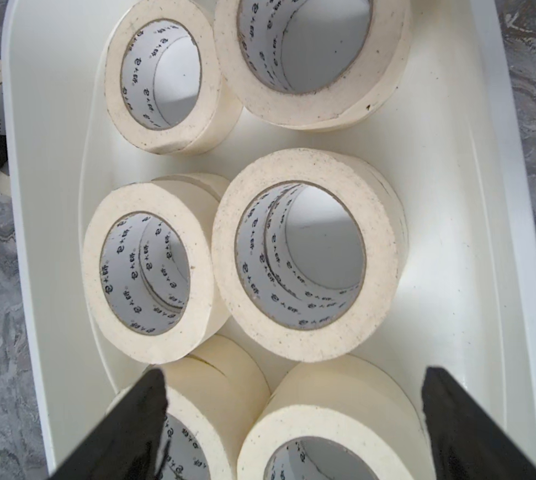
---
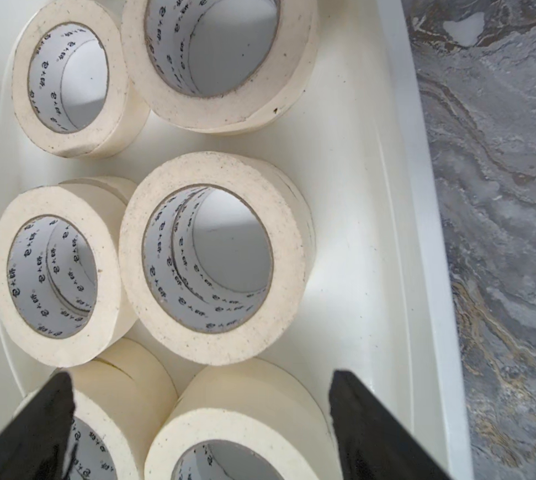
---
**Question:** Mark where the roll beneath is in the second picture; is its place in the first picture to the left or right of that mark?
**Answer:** right

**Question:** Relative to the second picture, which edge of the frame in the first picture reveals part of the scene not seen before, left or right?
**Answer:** left

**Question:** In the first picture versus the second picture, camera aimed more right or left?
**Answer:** left

